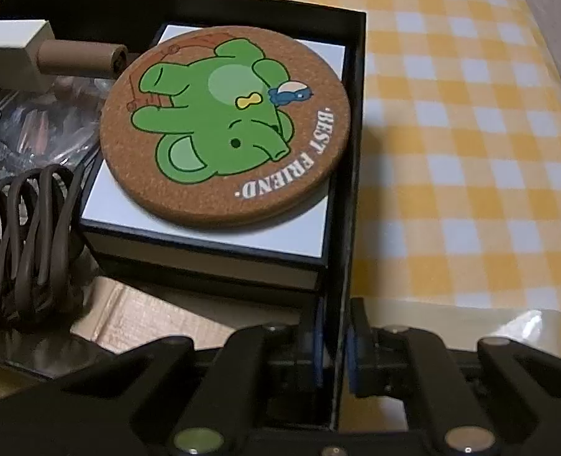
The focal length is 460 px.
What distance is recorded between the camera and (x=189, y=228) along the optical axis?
0.156 meters

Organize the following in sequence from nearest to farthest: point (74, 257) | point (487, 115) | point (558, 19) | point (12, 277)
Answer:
point (12, 277), point (74, 257), point (487, 115), point (558, 19)

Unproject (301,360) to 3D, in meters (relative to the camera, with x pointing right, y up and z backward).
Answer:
(0.004, -0.027, -0.092)

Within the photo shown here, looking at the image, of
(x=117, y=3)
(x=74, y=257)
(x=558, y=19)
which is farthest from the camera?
(x=558, y=19)

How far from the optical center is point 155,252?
6.42 inches

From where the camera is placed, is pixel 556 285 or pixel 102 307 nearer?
pixel 102 307

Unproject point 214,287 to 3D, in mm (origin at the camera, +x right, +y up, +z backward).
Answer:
(-27, -24, -185)

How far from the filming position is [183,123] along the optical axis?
0.547 feet

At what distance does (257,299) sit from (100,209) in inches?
2.84

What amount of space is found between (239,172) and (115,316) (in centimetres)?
6.5

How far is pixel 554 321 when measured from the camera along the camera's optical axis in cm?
18.7

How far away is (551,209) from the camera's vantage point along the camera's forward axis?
0.225m

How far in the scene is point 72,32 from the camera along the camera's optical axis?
0.715ft

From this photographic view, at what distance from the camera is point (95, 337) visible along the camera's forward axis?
145 mm

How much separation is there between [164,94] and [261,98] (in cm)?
3.9

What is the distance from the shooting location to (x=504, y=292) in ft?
0.664

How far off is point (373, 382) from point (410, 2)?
0.281 metres

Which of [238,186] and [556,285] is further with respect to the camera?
[556,285]

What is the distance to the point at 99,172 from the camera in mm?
166

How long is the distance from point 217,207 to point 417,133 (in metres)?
0.139

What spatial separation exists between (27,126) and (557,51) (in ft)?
1.177

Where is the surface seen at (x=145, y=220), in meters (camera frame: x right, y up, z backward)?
(-0.048, 0.002, -0.157)

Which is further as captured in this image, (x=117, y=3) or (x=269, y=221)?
(x=117, y=3)
